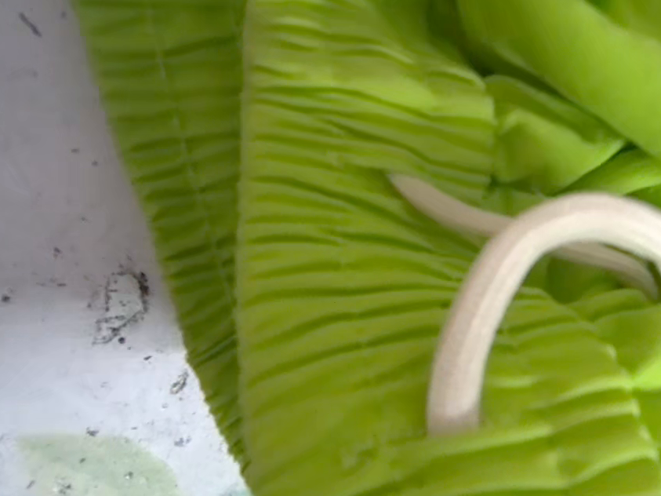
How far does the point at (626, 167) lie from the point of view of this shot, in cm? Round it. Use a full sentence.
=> The point at (626, 167) is at a depth of 9cm.
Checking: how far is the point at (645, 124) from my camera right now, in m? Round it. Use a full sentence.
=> The point at (645, 124) sits 0.09m from the camera.
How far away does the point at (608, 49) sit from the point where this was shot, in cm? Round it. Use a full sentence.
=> Seen from the camera, the point at (608, 49) lies at a depth of 9cm.
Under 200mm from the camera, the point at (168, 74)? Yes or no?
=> Yes
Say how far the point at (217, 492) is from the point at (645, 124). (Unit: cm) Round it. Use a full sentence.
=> The distance of the point at (217, 492) from the point at (645, 124) is about 14cm.
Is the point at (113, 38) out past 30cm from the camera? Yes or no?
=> No
